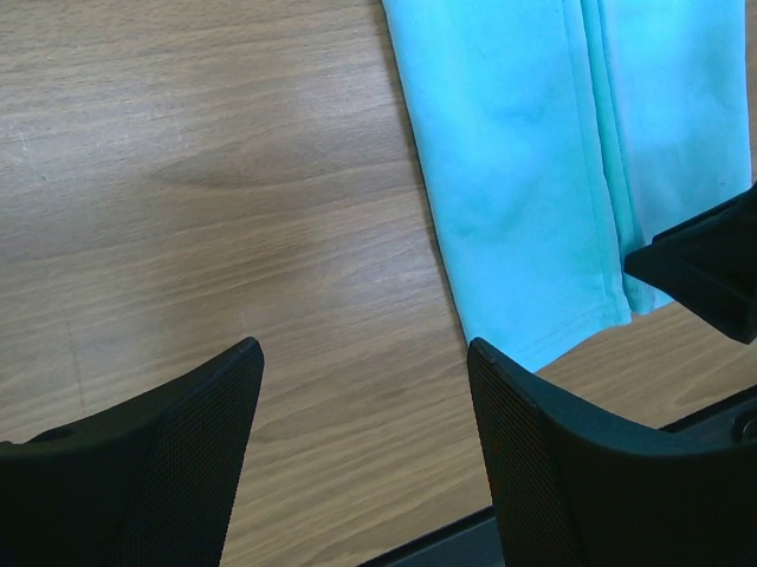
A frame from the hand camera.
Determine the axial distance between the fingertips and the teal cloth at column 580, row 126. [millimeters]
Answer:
158 millimeters.
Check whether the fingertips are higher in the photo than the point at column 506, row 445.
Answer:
Yes.
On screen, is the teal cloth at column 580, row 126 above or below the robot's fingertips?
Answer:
Above.
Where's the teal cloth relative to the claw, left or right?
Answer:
Right.
